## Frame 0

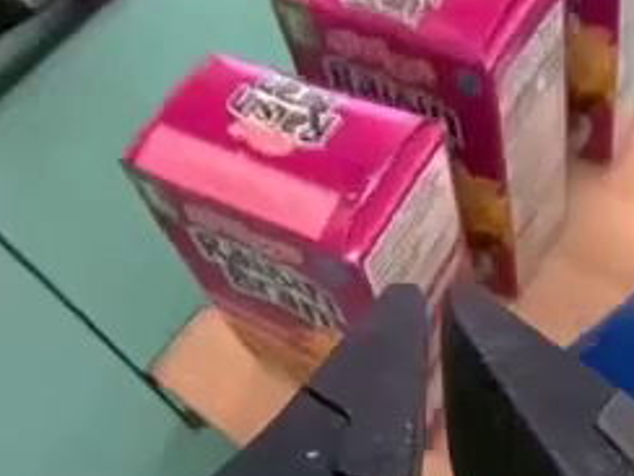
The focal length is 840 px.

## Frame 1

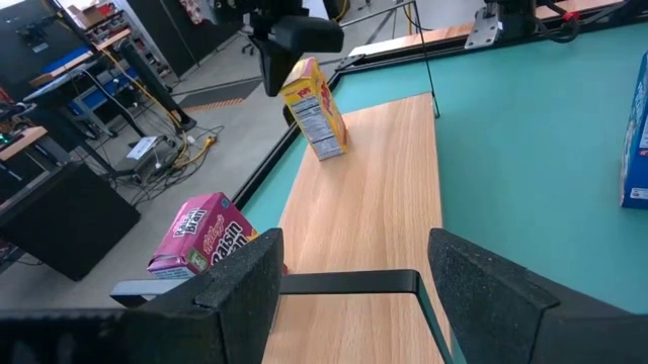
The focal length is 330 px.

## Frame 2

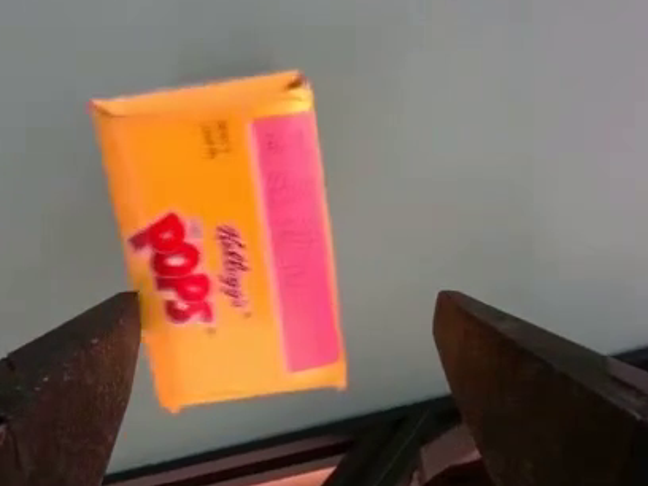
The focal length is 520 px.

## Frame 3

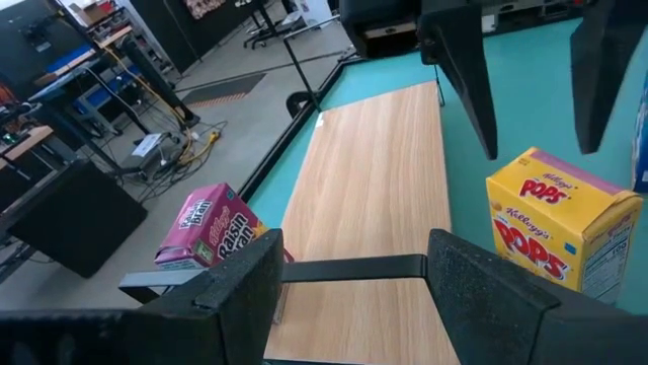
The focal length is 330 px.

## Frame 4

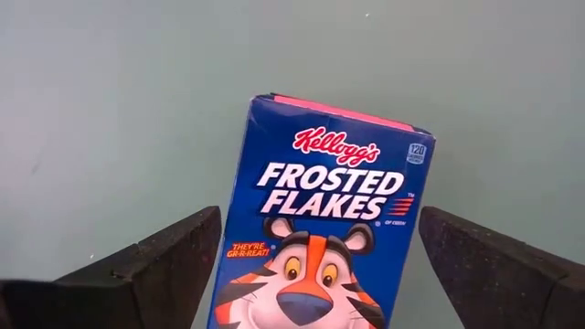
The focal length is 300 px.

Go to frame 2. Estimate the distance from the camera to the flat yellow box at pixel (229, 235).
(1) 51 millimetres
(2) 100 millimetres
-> 2
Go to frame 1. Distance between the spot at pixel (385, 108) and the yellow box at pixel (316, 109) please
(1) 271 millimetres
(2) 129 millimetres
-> 2
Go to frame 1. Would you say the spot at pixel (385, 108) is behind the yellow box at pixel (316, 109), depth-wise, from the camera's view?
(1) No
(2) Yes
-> 2
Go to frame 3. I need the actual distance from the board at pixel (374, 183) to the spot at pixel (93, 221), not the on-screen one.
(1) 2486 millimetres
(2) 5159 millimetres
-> 1
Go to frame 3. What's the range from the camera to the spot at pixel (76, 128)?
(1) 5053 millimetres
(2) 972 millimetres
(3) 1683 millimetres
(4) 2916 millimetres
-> 4
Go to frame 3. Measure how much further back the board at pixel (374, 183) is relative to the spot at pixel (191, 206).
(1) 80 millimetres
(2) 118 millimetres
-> 2
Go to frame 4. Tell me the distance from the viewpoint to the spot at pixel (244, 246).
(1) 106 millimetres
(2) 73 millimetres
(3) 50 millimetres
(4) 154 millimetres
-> 1
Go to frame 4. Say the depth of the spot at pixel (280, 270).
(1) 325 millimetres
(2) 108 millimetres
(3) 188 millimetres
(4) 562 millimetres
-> 2
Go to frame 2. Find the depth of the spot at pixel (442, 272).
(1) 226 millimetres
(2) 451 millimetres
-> 1
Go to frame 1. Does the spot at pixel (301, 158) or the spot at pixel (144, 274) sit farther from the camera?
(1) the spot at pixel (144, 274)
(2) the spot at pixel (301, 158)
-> 1
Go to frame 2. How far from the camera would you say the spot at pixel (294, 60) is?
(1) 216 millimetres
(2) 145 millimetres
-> 1
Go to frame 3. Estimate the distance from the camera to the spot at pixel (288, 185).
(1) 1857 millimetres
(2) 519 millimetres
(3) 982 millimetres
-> 2
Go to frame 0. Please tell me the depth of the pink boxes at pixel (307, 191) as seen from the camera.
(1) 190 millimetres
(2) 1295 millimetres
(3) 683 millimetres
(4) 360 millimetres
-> 1
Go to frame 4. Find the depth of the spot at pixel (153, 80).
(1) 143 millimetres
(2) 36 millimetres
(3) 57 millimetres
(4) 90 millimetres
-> 1
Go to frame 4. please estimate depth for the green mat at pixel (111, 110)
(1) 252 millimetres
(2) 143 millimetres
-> 2
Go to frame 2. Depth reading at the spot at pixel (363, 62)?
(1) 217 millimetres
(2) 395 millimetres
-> 1
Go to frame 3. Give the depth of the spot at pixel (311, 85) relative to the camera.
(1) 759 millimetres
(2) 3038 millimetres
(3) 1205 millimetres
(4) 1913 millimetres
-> 2
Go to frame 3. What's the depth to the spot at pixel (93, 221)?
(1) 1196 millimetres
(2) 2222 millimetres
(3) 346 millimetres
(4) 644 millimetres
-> 2
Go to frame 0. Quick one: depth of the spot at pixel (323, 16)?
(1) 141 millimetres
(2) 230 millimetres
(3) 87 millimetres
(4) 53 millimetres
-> 2
